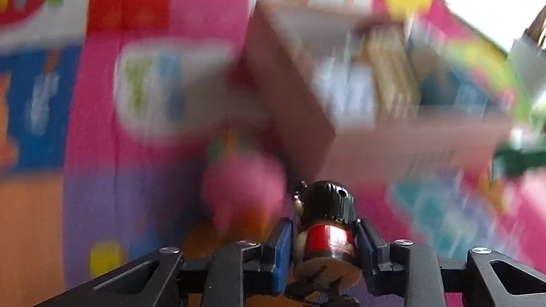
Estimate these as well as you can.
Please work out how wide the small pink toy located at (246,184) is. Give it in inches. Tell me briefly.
The small pink toy located at (246,184) is roughly 1.9 in across.

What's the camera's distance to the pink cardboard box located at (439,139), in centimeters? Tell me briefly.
The distance from the camera to the pink cardboard box located at (439,139) is 25.5 cm.

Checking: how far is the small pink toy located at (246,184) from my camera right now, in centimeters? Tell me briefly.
In camera coordinates, the small pink toy located at (246,184) has a depth of 19.5 cm.

